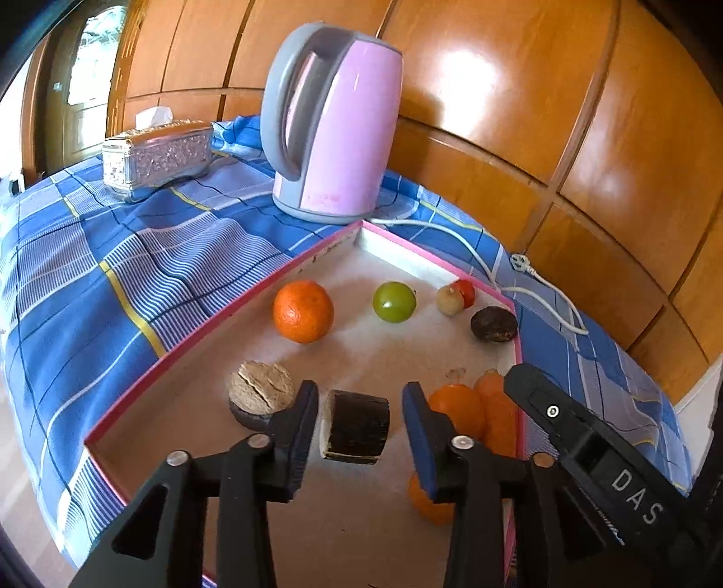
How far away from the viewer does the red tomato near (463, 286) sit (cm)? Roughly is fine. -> I'd estimate 25 cm.
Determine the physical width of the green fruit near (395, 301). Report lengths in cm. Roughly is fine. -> The green fruit near (395, 301): about 3 cm.
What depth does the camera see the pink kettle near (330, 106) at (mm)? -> The depth is 227 mm.
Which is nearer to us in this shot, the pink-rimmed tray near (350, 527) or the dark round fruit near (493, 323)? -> Going with the pink-rimmed tray.
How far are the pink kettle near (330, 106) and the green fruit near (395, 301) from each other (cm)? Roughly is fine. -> Somewhere around 21 cm.
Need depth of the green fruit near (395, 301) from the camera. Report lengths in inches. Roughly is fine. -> The camera is 8 in from the green fruit near (395, 301).
